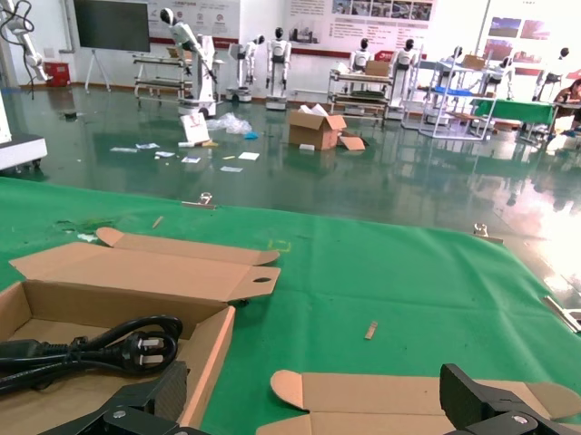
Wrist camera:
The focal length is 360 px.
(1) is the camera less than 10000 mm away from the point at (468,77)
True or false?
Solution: true
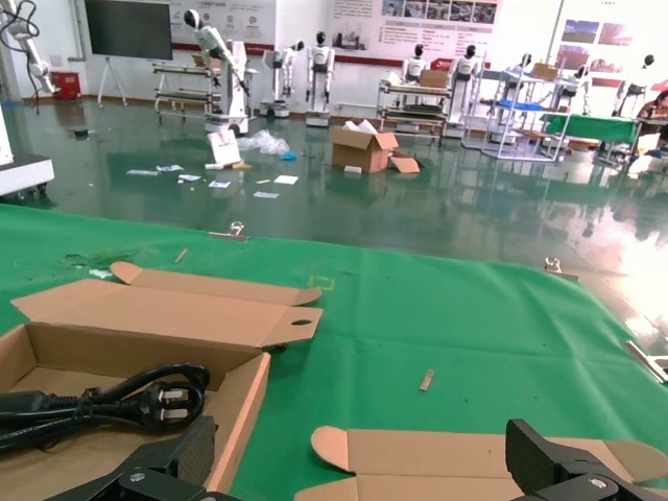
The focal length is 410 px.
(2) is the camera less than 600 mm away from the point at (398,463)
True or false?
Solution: true
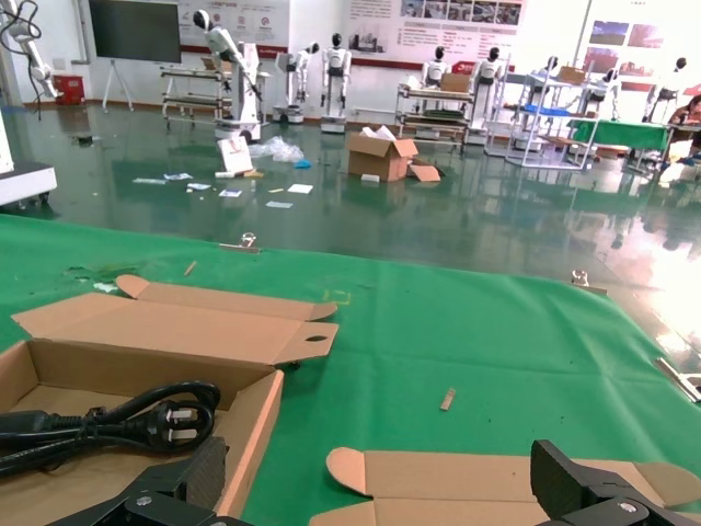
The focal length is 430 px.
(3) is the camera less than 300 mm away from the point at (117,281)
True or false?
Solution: false
